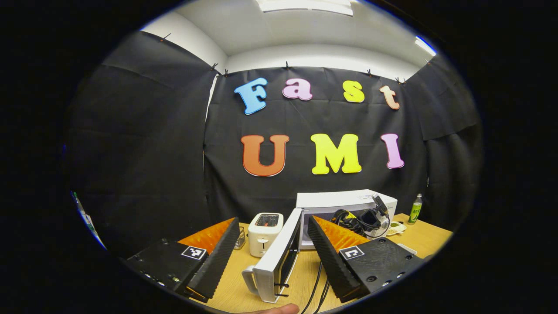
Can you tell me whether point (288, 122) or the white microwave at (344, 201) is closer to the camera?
The closer one is the white microwave at (344, 201).
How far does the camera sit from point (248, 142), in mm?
It's roughly 868 millimeters from the lens.
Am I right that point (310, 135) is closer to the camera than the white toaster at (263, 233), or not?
no
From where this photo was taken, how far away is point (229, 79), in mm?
It's roughly 933 millimeters from the lens.
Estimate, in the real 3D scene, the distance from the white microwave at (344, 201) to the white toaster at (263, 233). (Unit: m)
That's roughly 0.318 meters.
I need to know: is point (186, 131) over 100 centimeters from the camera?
no
